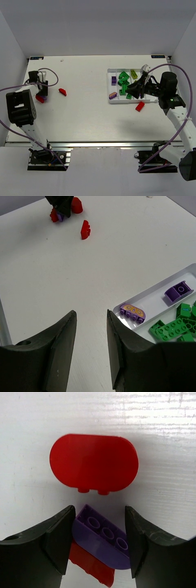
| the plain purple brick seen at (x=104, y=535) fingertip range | 3 cm |
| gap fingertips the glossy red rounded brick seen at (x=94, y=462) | 5 cm |
